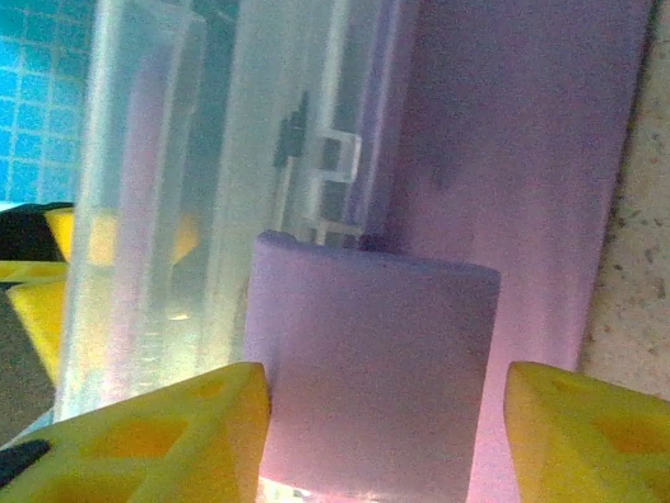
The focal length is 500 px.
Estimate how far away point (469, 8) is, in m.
0.115
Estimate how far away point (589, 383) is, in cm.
7.9
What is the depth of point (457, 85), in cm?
11.6
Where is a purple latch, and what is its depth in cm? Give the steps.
Pixel: (370, 325)
Endpoints: (246, 356), (480, 393)
Span in pixels = √((480 - 246)² + (393 - 356)²) = 237 px
Real span ≈ 4.4 cm
Depth = focal length × real span / span in pixels = 500 × 4.4 / 237 = 9.3 cm
